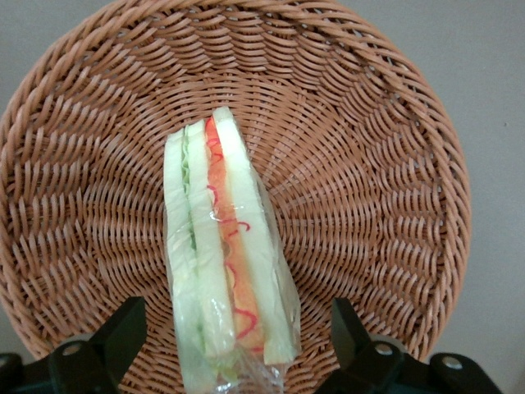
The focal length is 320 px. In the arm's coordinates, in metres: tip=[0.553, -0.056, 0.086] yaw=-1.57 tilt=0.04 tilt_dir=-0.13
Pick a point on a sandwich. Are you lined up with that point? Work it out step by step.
Sandwich: at (225, 262)
Where the gripper would land: (241, 303)
Offset right in the image ≈ -0.005 m
Offset up in the image ≈ 0.030 m
Image right, in the arm's axes = (cos(yaw), sin(yaw)) = (cos(-1.57), sin(-1.57)) = (0.001, -1.000)
Image up, in the arm's axes = (-sin(yaw), cos(yaw)) = (1.000, 0.001)
Move = offset right × image right + offset up × image up = -0.005 × (0.001, -1.000) + 0.030 × (1.000, 0.001) = (0.030, 0.005) m
Target = tip + move = (0.553, -0.056) + (0.030, 0.005) = (0.583, -0.051) m
Length of the move = √(0.030² + 0.005²) = 0.030 m
Lined up (within 0.02 m)? 0.030 ≥ 0.02, so no
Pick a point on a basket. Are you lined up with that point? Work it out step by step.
Basket: at (386, 164)
Where the gripper would land: (241, 303)
Offset right in the image ≈ 0.096 m
Offset up in the image ≈ 0.070 m
Image right, in the arm's axes = (cos(yaw), sin(yaw)) = (cos(-1.57), sin(-1.57)) = (0.001, -1.000)
Image up, in the arm's axes = (-sin(yaw), cos(yaw)) = (1.000, 0.001)
Move = offset right × image right + offset up × image up = 0.096 × (0.001, -1.000) + 0.070 × (1.000, 0.001) = (0.070, -0.096) m
Target = tip + move = (0.553, -0.056) + (0.070, -0.096) = (0.623, -0.152) m
Length of the move = √(0.070² + (-0.096)²) = 0.119 m
Lined up (within 0.02 m)? 0.119 ≥ 0.02, so no
